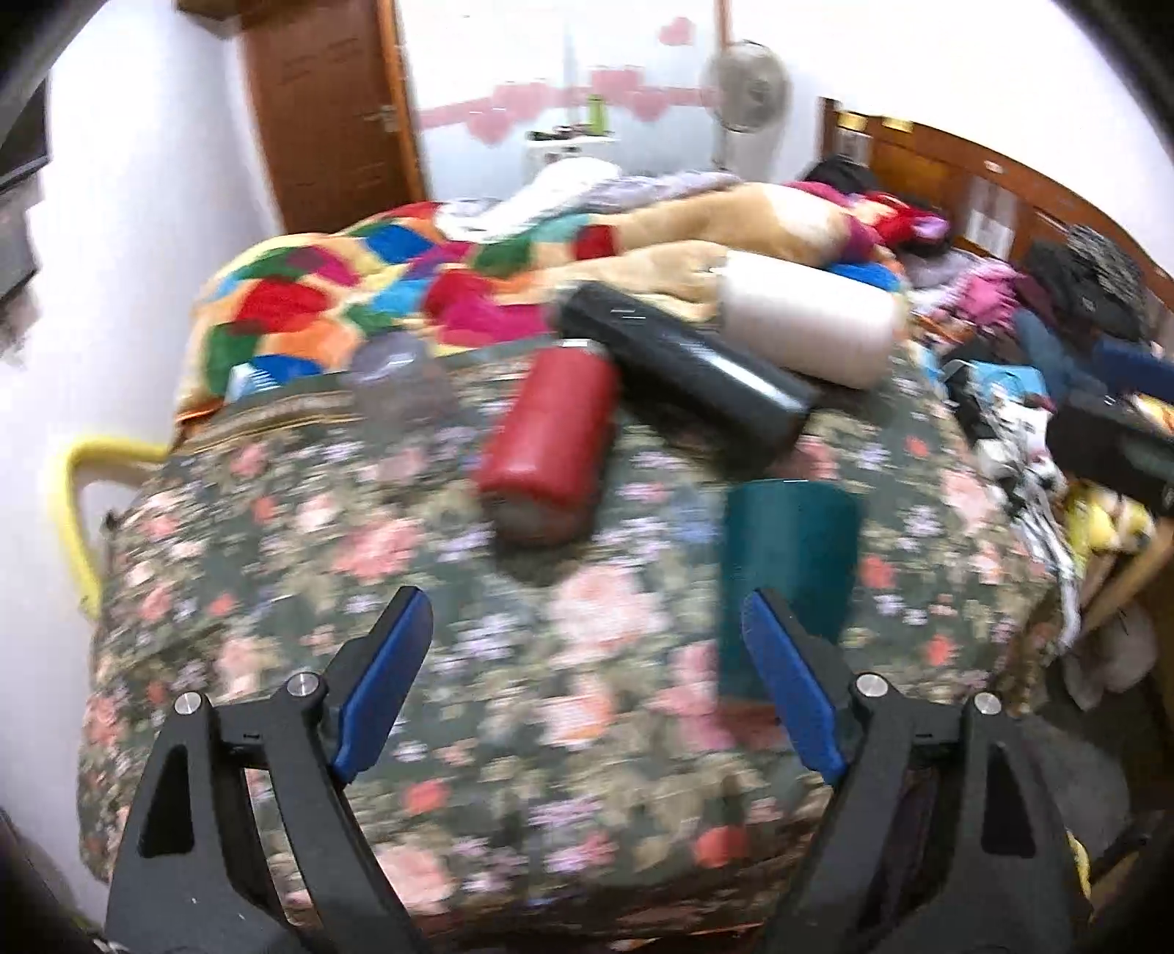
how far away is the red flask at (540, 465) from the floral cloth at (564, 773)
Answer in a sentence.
The red flask at (540, 465) lies at a distance from the floral cloth at (564, 773) of about 14 cm.
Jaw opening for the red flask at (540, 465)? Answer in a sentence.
In reality, the red flask at (540, 465) is 6 cm wide.
